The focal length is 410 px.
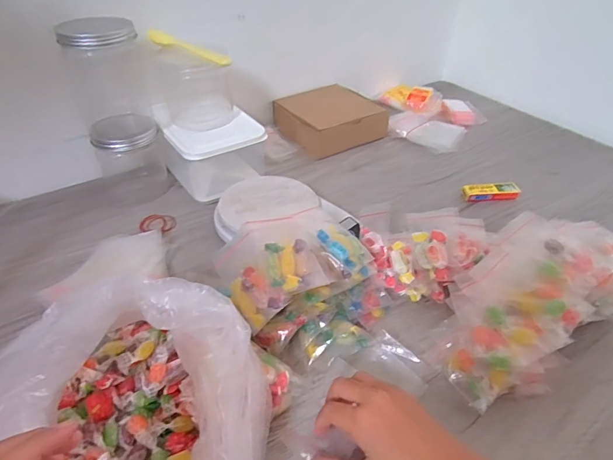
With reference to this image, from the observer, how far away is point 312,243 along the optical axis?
16.10 inches

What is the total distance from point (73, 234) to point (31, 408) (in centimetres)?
31.8

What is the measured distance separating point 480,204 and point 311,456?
1.448ft

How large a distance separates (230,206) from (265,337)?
0.679 feet

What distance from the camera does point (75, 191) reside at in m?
0.60

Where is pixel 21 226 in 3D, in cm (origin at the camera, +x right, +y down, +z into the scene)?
(-38.3, -0.4, 55.2)

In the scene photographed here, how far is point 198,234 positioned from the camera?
558mm

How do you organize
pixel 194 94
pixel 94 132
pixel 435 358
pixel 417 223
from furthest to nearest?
pixel 194 94 → pixel 94 132 → pixel 417 223 → pixel 435 358

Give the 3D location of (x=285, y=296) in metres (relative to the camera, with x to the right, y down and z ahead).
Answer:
(-0.018, 0.059, 0.366)

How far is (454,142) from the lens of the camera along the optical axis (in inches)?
29.68

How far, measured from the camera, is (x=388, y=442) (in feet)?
0.97

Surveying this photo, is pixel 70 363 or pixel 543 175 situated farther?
pixel 543 175

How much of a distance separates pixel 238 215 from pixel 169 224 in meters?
0.12

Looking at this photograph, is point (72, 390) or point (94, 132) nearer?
point (72, 390)

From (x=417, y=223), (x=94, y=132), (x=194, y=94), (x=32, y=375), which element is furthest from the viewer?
(x=194, y=94)

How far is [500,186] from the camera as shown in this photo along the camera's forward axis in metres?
0.64

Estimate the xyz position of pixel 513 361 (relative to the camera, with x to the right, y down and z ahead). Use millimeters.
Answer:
(177, 113, 352)

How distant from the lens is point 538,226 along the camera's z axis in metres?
0.41

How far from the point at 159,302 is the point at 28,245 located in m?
0.29

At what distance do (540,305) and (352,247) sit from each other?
0.18m

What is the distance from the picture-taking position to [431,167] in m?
0.72

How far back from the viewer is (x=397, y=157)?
2.417 ft

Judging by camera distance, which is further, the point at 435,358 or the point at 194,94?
the point at 194,94
